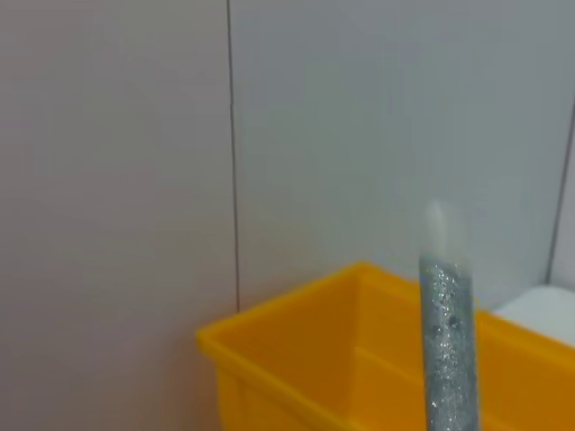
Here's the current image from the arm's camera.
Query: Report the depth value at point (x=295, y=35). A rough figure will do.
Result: Somewhere near 402mm.
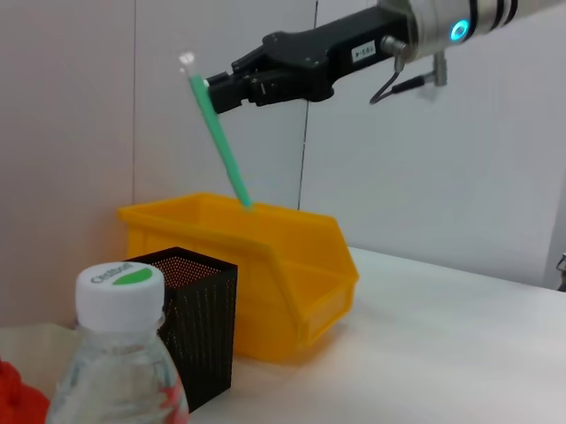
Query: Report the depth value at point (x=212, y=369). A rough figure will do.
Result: Somewhere near 435mm.
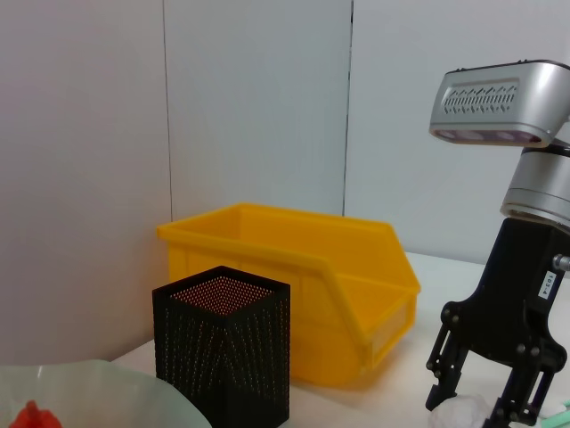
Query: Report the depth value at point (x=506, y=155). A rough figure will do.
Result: Somewhere near 773mm.
